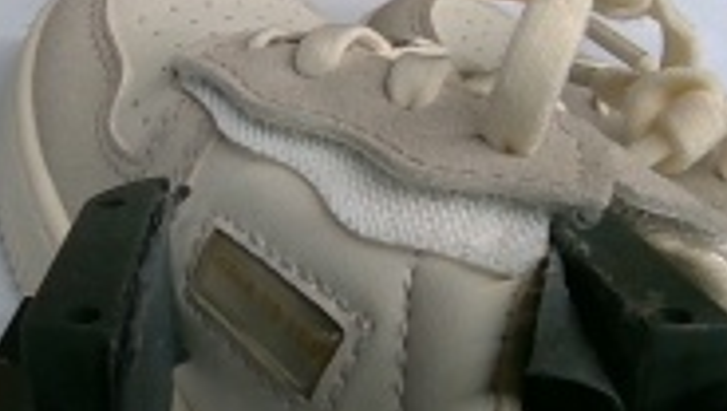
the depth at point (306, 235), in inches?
Depth: 3.6 inches.
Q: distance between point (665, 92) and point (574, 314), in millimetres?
Best guess: 49 millimetres.
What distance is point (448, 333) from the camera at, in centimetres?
8.6 centimetres, roughly.
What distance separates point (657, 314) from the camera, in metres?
The depth is 0.075 metres.
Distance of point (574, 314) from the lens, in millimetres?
That's 85 millimetres.
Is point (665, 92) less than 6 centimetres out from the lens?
no
